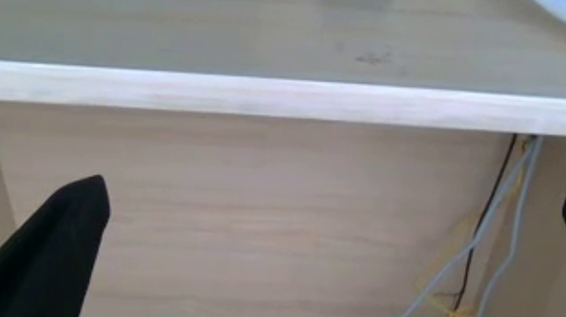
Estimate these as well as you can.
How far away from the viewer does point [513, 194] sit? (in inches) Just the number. 32.4
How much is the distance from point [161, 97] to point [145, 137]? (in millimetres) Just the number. 578
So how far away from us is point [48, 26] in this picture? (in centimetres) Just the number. 29.7
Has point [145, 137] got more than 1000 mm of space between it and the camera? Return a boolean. false
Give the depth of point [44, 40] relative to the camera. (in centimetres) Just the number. 27.8
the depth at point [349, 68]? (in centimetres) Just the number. 27.6
